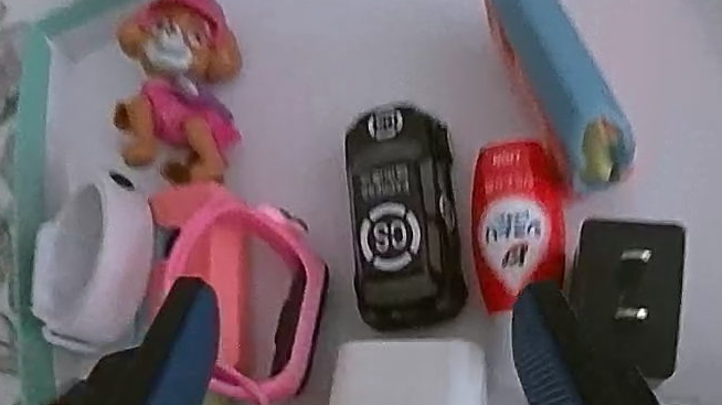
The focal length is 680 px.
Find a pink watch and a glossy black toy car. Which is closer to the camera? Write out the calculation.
Pink watch: at (254, 302), depth ≈ 21.9 cm
Glossy black toy car: at (403, 220), depth ≈ 19.3 cm
Compare the depths: 19.3 < 21.9
Answer: glossy black toy car
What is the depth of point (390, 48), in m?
0.25
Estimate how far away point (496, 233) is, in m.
0.19
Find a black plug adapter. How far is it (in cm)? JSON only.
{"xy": [635, 286], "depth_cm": 14.4}
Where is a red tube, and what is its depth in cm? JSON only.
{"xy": [519, 231], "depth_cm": 18.9}
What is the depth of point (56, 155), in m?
0.27
